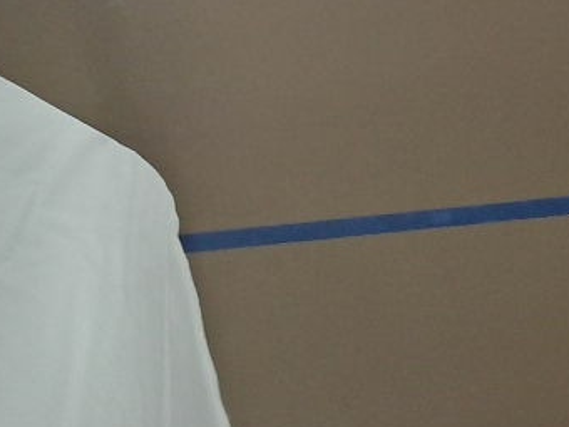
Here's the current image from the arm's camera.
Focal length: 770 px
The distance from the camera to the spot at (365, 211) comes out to 42.1 cm.
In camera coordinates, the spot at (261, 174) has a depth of 41.2 cm.
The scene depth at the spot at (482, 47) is 43.4 cm.
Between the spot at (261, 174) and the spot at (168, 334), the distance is 9.6 cm.
